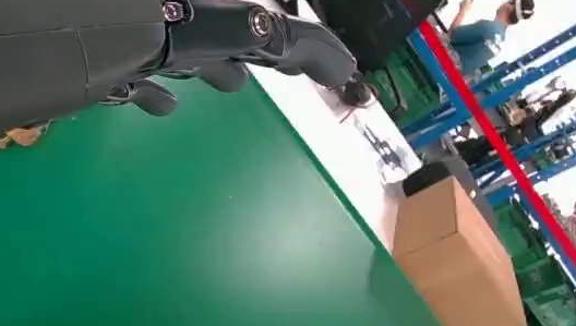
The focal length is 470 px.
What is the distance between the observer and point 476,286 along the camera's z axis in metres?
0.755

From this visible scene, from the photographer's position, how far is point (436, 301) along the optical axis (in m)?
0.777

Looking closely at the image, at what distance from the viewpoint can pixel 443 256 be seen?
2.470 ft

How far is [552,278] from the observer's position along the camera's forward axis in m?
2.432

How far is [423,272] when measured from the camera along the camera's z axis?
2.518 ft

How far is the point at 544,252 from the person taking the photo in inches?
95.65

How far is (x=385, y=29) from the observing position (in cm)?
185.5

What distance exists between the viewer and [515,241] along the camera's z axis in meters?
2.448
